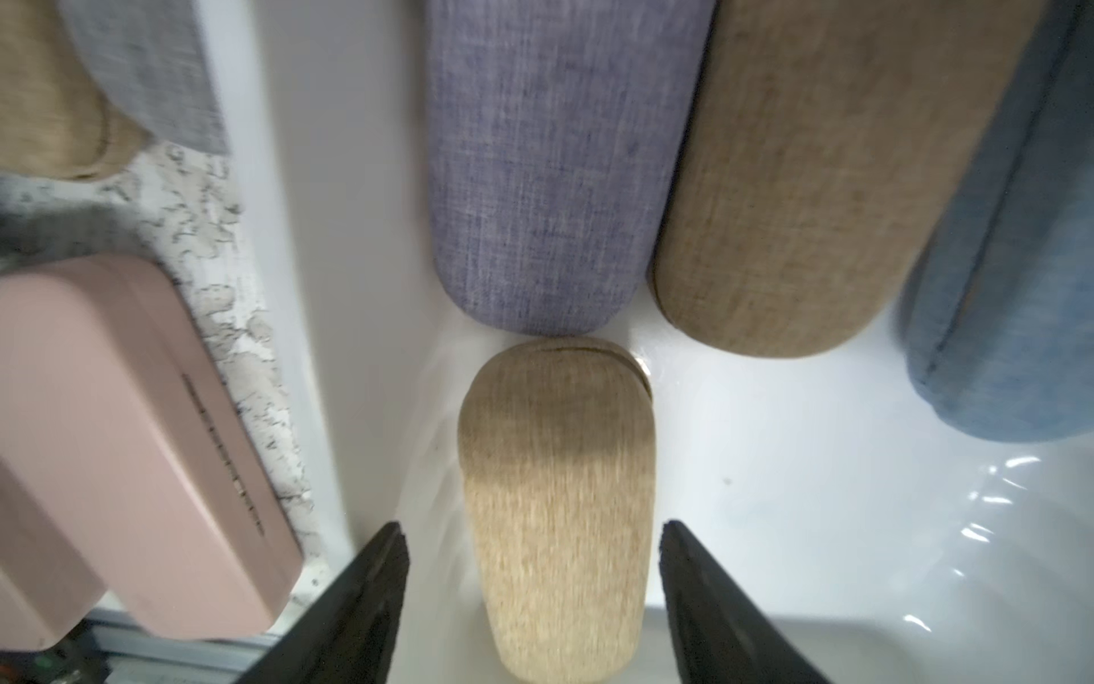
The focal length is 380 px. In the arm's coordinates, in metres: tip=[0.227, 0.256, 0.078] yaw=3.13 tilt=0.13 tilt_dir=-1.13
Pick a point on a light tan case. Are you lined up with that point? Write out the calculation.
Light tan case: at (556, 503)
Going straight down, the gripper lands at: (542, 483)
Gap right in the image ≈ 0.004 m
Gap up in the image ≈ -0.007 m
Image right, in the arm's axes = (cos(yaw), sin(yaw)) = (cos(3.13), sin(3.13)) = (-1.000, 0.012)
Image up, in the arm's axes = (-sin(yaw), cos(yaw)) = (-0.012, -1.000)
Move = gap right × image right + gap up × image up = 0.004 × (-1.000, 0.012) + (-0.007) × (-0.012, -1.000) = (-0.004, 0.007) m
Goal = tip + move = (0.227, 0.256) + (-0.004, 0.007) = (0.223, 0.263) m
Length of the move = √((-0.004)² + 0.007²) = 0.008 m
Lined up (within 0.02 m)? 0.008 < 0.02, so yes
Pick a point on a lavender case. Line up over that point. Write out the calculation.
Lavender case: at (551, 166)
Going straight down, the gripper lands at: (542, 483)
Gap right in the image ≈ 0.001 m
Gap up in the image ≈ 0.084 m
Image right, in the arm's axes = (cos(yaw), sin(yaw)) = (cos(3.13), sin(3.13)) = (-1.000, 0.012)
Image up, in the arm's axes = (-sin(yaw), cos(yaw)) = (-0.012, -1.000)
Move = gap right × image right + gap up × image up = 0.001 × (-1.000, 0.012) + 0.084 × (-0.012, -1.000) = (-0.002, -0.084) m
Goal = tip + move = (0.227, 0.256) + (-0.002, -0.084) = (0.225, 0.172) m
Length of the move = √((-0.002)² + (-0.084)²) = 0.084 m
Already lined up (within 0.02 m)? 0.084 ≥ 0.02, so no
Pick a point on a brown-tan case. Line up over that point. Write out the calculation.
Brown-tan case: at (829, 178)
Going straight down, the gripper lands at: (542, 483)
Gap right in the image ≈ 0.062 m
Gap up in the image ≈ 0.082 m
Image right, in the arm's axes = (cos(yaw), sin(yaw)) = (cos(3.13), sin(3.13)) = (-1.000, 0.012)
Image up, in the arm's axes = (-sin(yaw), cos(yaw)) = (-0.012, -1.000)
Move = gap right × image right + gap up × image up = 0.062 × (-1.000, 0.012) + 0.082 × (-0.012, -1.000) = (-0.063, -0.081) m
Goal = tip + move = (0.227, 0.256) + (-0.063, -0.081) = (0.164, 0.175) m
Length of the move = √((-0.063)² + (-0.081)²) = 0.103 m
Already lined up (within 0.02 m)? 0.103 ≥ 0.02, so no
